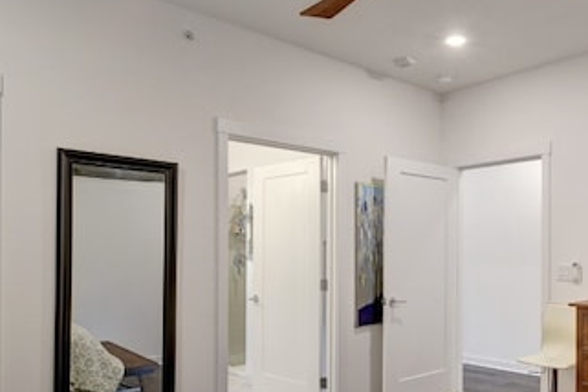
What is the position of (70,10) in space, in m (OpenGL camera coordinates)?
(-1.12, 0.97, -3.22)

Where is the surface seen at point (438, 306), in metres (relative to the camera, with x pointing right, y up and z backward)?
(1.27, -0.97, -4.59)

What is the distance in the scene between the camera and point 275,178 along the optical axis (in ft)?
15.9

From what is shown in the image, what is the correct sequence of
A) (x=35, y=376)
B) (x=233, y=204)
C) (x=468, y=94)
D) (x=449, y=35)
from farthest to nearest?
1. (x=233, y=204)
2. (x=468, y=94)
3. (x=449, y=35)
4. (x=35, y=376)

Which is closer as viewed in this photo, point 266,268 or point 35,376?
point 35,376

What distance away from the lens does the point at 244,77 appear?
3.81 metres

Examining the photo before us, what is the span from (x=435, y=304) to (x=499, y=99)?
1845 mm

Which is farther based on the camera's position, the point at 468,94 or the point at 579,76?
the point at 468,94

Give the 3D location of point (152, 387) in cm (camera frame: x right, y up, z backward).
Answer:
(-77, -110, -331)

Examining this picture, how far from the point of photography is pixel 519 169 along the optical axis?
5857 millimetres

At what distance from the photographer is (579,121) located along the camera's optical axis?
3798 mm

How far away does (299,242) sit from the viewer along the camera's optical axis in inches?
179

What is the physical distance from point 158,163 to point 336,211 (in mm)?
1384

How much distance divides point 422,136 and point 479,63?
35.0 inches

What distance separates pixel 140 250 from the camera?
3331mm

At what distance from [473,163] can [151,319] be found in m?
2.90

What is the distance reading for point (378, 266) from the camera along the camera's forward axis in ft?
14.4

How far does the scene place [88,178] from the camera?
322cm

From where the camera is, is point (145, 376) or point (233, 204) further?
point (233, 204)

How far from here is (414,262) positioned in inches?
175

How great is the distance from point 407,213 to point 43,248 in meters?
2.55

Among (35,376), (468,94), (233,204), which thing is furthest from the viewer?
(233,204)

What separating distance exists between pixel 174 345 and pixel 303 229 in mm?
1497
